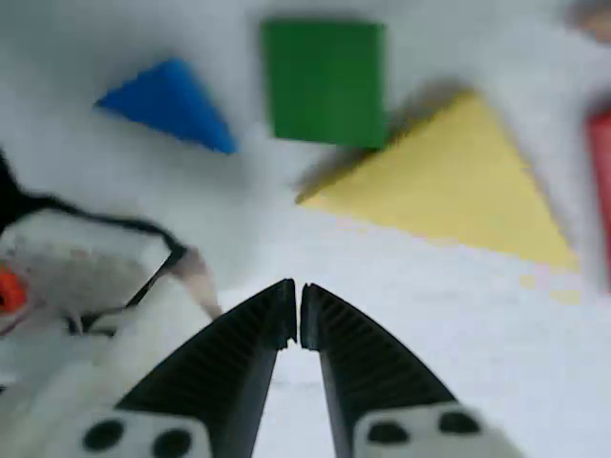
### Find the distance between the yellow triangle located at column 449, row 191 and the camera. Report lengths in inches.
I'd say 5.5 inches.

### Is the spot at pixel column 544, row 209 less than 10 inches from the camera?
Yes

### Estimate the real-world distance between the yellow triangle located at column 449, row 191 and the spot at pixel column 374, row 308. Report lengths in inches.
I'd say 2.3 inches.

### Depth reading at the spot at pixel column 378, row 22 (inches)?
Estimated at 5.0 inches.

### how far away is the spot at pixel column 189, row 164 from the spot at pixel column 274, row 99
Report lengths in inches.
Best guess: 1.6 inches.

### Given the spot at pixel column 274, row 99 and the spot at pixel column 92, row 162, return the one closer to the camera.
The spot at pixel column 274, row 99 is nearer.

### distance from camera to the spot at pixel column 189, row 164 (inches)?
6.0 inches or so.

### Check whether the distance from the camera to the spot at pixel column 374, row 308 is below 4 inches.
No

